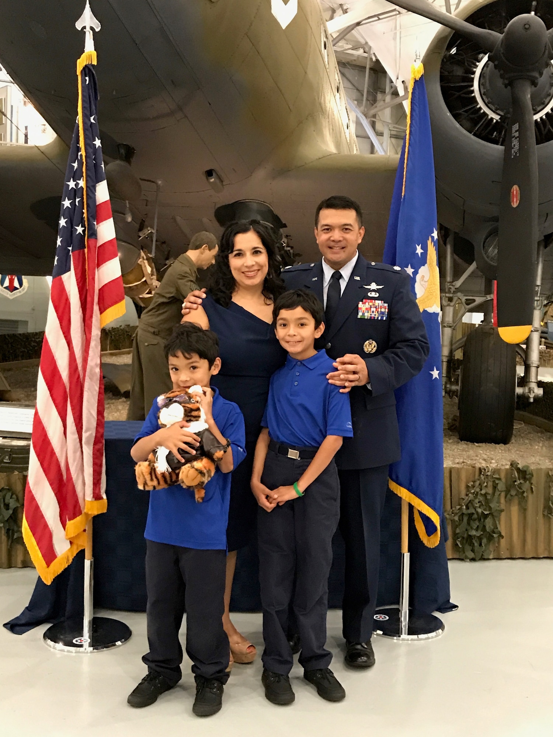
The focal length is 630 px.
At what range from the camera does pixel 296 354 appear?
6.79 ft

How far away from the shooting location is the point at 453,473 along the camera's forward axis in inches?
135

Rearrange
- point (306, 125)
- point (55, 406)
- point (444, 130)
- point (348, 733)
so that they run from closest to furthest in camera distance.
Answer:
1. point (348, 733)
2. point (55, 406)
3. point (444, 130)
4. point (306, 125)

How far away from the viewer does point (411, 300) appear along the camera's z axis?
2.27 m

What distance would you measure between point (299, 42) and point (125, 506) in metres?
3.90

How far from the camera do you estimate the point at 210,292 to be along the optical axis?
2.20 m

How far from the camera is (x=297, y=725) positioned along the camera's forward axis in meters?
1.90

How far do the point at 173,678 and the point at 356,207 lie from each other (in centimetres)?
169

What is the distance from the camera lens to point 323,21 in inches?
228

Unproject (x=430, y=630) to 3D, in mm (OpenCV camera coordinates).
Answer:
(631, 1079, 2582)

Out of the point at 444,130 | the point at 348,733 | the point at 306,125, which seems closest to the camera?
the point at 348,733

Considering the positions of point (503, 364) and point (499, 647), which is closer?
point (499, 647)

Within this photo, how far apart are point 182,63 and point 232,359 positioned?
8.61 ft

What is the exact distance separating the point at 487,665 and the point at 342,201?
1778mm

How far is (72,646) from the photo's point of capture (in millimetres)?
2387

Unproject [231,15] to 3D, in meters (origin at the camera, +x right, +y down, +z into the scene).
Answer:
(-0.28, -2.24, 3.98)

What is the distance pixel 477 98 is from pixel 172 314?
8.21ft

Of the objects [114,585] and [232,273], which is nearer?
[232,273]

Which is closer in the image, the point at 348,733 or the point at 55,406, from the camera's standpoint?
the point at 348,733

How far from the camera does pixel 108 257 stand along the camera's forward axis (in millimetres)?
2465

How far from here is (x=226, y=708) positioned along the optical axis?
1.99 metres

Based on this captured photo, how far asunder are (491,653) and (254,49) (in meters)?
3.92

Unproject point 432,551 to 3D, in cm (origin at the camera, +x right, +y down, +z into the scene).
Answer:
(67, 79, 269)
